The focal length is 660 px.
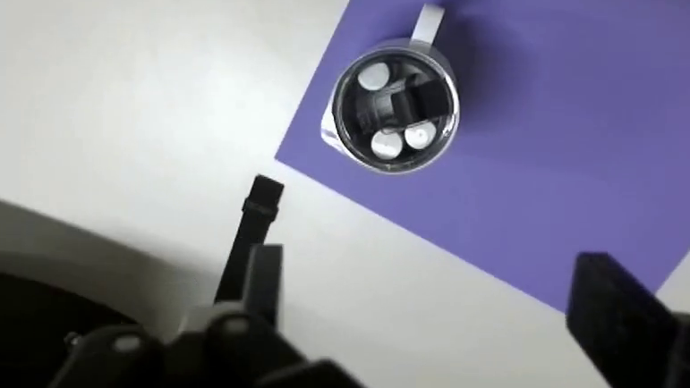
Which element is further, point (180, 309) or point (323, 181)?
point (180, 309)

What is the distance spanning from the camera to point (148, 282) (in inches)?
24.20

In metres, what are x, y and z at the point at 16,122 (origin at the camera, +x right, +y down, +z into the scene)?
(-0.299, -0.065, 0.584)

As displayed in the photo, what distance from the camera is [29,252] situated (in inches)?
24.51

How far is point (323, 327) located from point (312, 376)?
0.515 metres

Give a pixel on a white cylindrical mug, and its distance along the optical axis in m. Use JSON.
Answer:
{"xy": [395, 111], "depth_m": 0.441}

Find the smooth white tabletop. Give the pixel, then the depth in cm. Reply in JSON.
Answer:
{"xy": [91, 69], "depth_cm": 55.9}

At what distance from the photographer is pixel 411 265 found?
0.572m

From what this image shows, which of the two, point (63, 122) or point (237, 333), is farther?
point (63, 122)

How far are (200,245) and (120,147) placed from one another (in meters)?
0.113

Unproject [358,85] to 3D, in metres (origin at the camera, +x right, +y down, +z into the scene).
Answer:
(0.009, -0.073, 0.444)

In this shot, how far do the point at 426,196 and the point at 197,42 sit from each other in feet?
0.751

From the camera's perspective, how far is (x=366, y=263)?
0.577 meters

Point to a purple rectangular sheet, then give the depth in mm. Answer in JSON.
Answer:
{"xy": [621, 121], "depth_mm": 512}

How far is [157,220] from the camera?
594 mm

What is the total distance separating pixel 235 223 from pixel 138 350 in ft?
1.578

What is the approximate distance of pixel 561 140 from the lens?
0.523m

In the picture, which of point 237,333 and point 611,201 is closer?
point 237,333

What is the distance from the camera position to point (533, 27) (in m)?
0.501

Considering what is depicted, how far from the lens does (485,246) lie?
1.826ft
